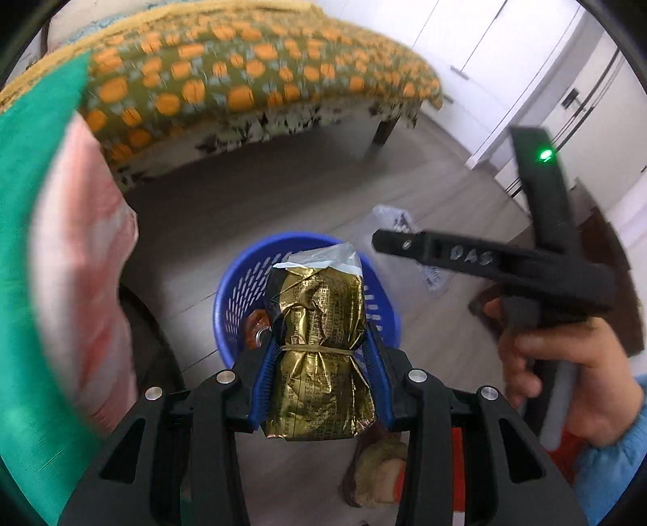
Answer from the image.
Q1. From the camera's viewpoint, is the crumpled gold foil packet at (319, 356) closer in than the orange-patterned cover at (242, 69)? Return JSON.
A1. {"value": true}

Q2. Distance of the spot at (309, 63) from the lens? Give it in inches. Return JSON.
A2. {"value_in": 15.2}

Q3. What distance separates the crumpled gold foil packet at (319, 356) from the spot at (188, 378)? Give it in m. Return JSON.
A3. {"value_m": 0.471}

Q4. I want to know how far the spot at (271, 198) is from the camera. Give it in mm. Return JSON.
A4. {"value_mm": 699}

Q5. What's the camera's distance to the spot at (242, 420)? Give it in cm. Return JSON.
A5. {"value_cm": 6.1}

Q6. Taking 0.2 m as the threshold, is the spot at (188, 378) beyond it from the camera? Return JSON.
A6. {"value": true}

